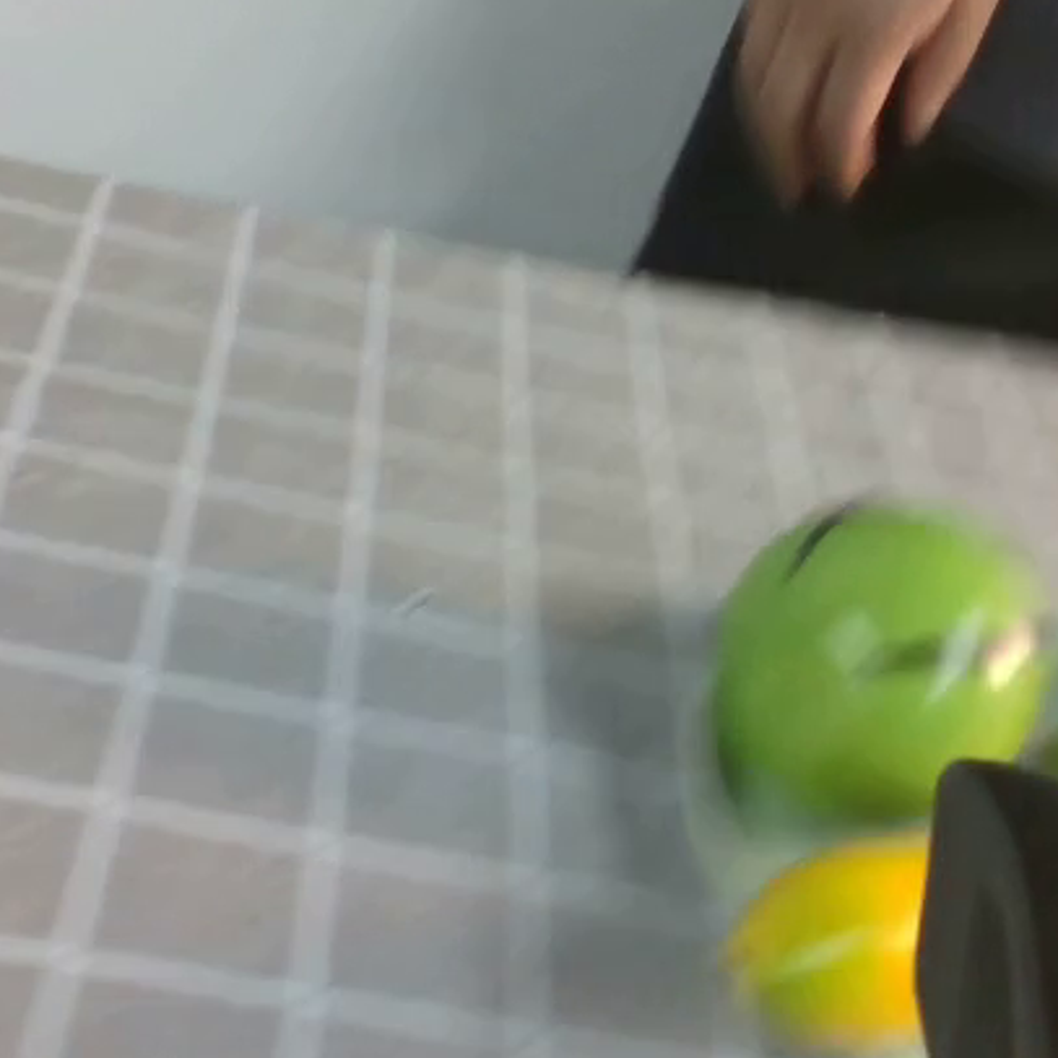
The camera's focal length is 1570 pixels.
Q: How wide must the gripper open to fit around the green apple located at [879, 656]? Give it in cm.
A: Roughly 7.8 cm.
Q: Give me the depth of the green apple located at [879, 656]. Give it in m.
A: Roughly 0.366 m.
